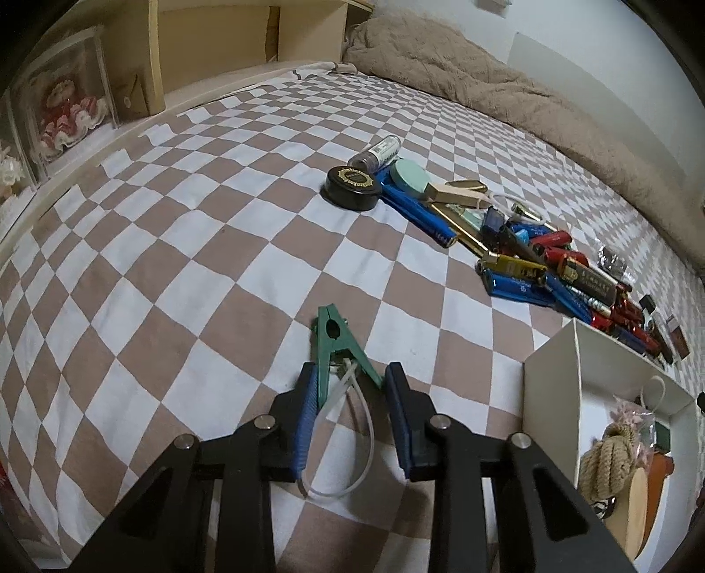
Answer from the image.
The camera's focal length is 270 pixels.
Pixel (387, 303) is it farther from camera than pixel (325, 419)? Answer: yes
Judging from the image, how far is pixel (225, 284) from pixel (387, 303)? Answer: 0.095 meters
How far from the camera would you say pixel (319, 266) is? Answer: 0.164 meters
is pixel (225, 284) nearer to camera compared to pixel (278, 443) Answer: no
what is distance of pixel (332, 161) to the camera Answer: 0.253 meters
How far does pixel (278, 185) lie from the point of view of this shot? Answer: 0.208 meters
